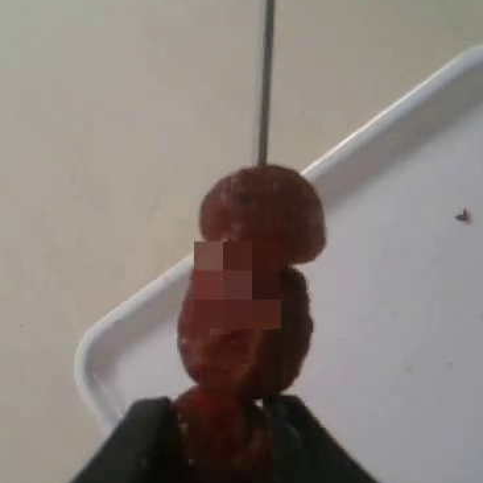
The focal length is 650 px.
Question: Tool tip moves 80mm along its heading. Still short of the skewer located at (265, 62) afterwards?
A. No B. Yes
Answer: B

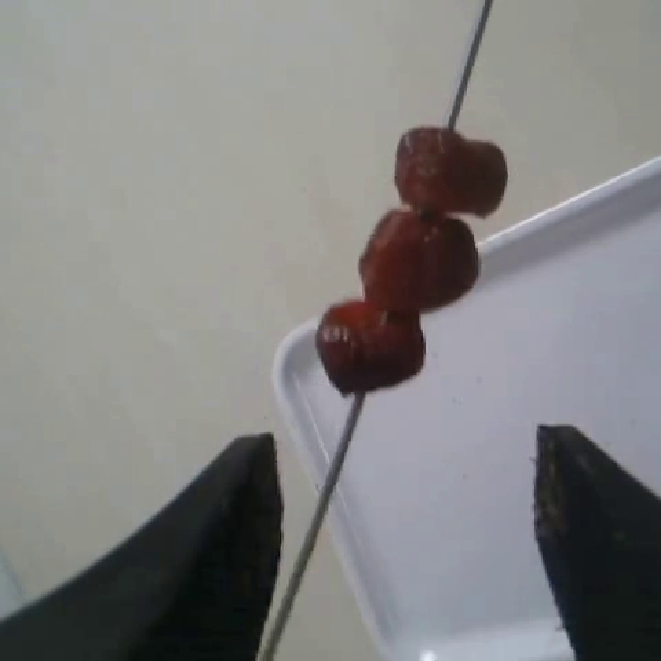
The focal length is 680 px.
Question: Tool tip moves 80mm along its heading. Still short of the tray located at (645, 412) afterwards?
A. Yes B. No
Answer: A

